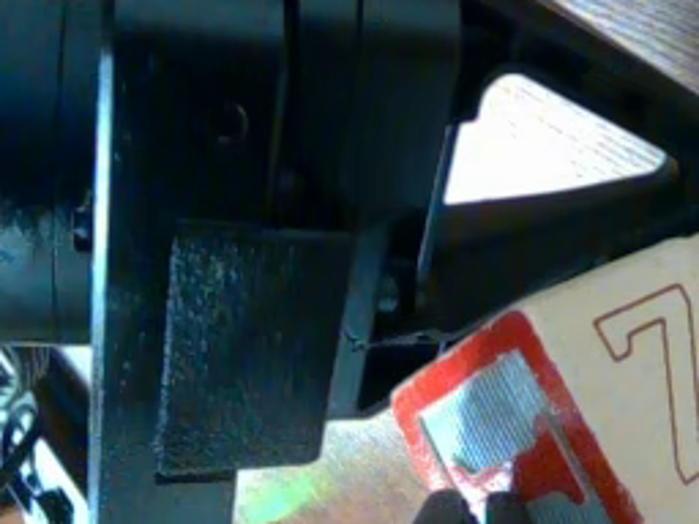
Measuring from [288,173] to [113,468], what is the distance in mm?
32

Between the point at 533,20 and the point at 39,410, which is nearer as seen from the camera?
the point at 533,20

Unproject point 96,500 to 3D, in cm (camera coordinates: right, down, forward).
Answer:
(-2.3, 2.2, 8.9)

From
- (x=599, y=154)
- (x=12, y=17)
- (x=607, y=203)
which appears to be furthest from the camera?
(x=599, y=154)

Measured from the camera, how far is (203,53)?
0.067m

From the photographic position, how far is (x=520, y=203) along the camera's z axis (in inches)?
5.72

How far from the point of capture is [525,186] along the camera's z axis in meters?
0.202

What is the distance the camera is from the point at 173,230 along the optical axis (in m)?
0.074

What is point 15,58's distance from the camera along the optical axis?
3.48 inches

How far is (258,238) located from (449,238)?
0.066m

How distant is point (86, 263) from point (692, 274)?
70 millimetres

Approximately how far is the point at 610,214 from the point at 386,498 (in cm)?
15.7

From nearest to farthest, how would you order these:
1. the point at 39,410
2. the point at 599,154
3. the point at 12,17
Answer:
the point at 12,17 → the point at 599,154 → the point at 39,410

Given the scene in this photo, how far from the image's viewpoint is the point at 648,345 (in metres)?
0.097

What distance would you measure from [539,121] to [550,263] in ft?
0.237

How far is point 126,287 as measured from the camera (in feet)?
0.249

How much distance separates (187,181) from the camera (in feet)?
0.237

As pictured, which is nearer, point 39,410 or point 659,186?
point 659,186

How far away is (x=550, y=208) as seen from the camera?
0.142 metres

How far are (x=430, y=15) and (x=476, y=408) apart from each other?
1.74 inches

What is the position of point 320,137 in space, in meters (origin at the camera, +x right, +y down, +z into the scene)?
(-0.002, -0.011, 0.077)

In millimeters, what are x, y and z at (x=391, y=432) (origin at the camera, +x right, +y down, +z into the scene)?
(13, 49, 262)

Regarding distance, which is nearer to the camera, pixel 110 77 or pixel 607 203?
pixel 110 77
